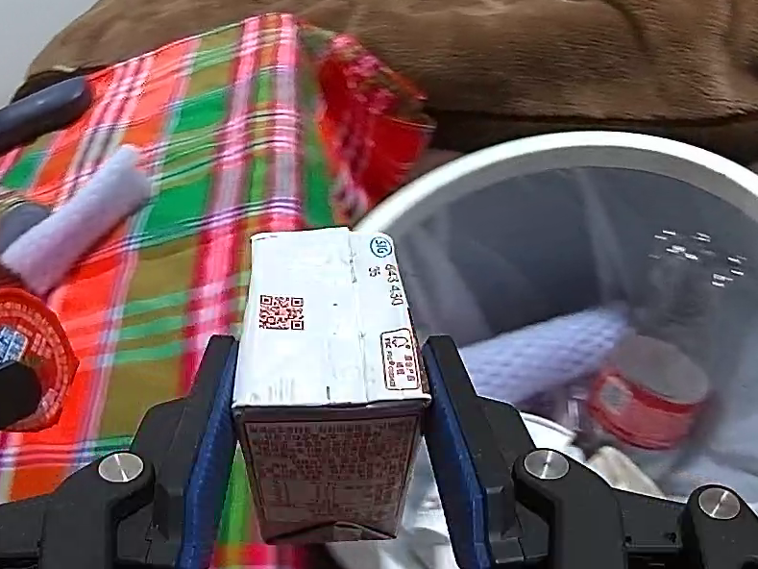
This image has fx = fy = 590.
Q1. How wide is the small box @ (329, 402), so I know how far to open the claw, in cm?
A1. approx. 3.5cm

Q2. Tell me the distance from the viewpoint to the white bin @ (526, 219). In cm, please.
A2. approx. 30.7cm

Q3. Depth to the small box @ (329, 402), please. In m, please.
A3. approx. 0.101m

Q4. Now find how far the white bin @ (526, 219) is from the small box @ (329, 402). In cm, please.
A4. approx. 23.5cm

